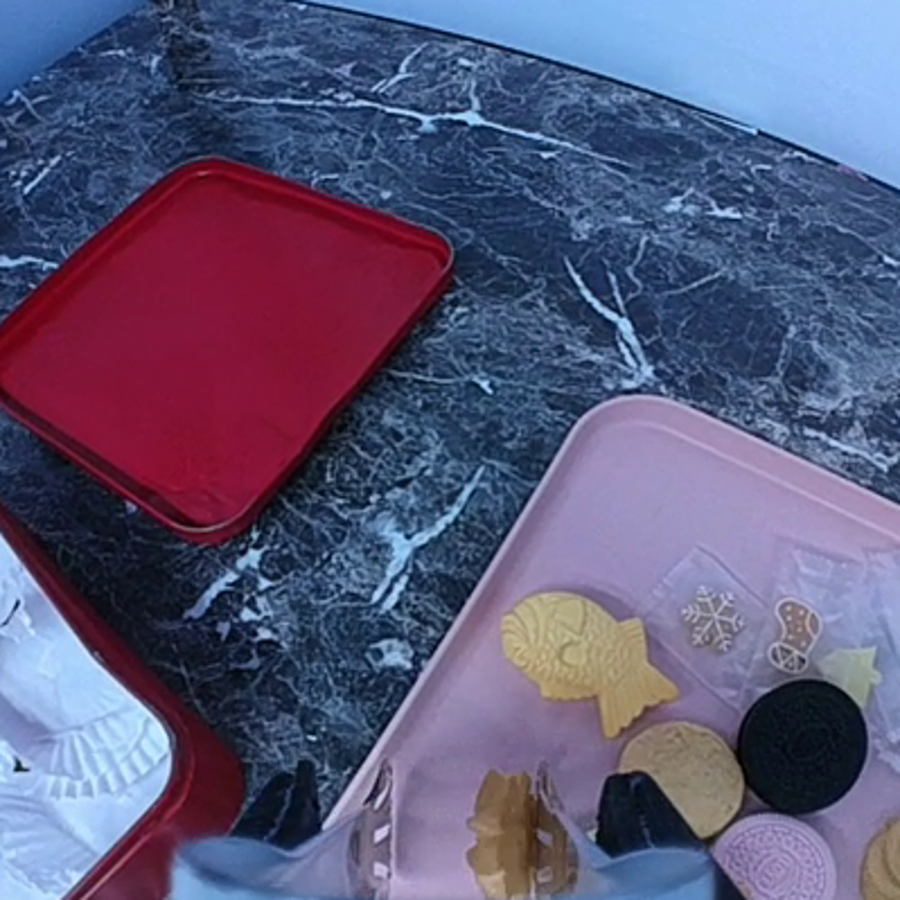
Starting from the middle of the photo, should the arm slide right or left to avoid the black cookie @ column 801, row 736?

left

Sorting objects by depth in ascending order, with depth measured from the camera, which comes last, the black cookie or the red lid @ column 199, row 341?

the red lid

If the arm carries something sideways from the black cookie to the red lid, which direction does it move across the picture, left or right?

left

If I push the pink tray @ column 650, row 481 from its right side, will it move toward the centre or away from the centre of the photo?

toward the centre

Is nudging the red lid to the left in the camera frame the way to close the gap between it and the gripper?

no

